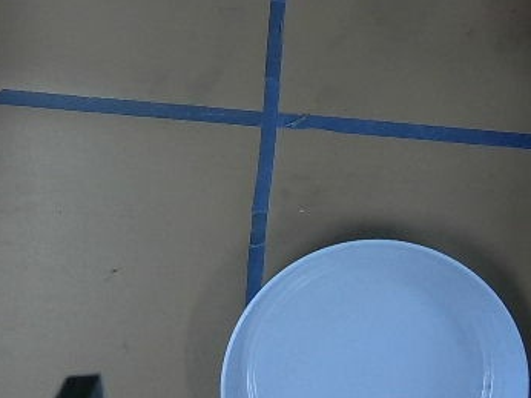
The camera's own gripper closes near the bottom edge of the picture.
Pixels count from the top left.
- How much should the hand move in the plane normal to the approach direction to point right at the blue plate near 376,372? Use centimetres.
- Right: 6 cm, down: 14 cm
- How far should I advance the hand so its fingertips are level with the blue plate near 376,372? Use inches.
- Around 12 in
